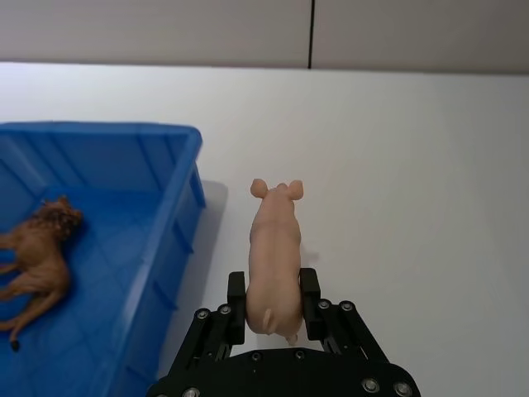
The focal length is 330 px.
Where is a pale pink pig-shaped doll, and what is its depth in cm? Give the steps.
Pixel: (275, 248)
Endpoints: (274, 333), (276, 186)
Apparent size = √((276 − 274)² + (333 − 186)²) = 147 px
Physical size ≈ 8.2 cm
Depth = focal length × physical size / apparent size = 330 × 8.2 / 147 = 18.4 cm
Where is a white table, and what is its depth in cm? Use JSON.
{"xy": [413, 165], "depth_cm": 32.1}
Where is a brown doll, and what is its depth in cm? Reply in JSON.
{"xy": [37, 260], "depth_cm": 23.4}
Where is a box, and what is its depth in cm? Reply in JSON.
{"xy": [178, 190], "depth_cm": 21.7}
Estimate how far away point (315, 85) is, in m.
0.418
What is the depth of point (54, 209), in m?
0.256
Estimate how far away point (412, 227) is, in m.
0.275
